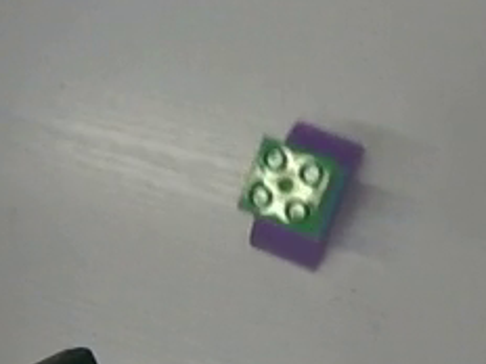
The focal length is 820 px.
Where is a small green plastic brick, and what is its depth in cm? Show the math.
Position in the image: (285, 191)
Edge pixels: (250, 173), (327, 200)
Apparent span = sqrt((327 - 250)^2 + (200 - 173)^2) = 82 px
True span ≈ 3.3 cm
Depth = focal length * true span / apparent span = 820 * 3.3 / 82 = 33.0 cm
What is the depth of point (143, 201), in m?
0.390
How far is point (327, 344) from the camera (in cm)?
38.5
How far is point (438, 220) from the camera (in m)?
0.379
